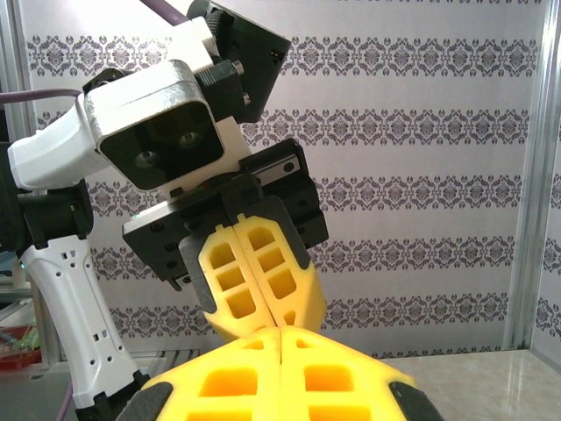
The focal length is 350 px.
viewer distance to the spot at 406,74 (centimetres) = 68.2
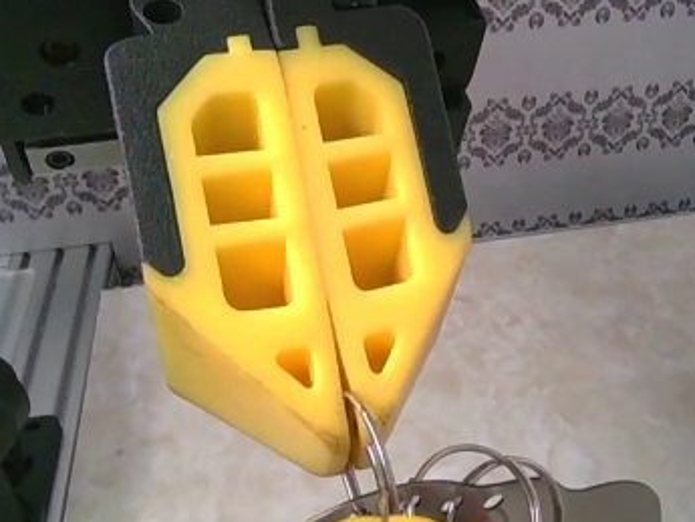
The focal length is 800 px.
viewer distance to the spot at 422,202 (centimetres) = 12.4
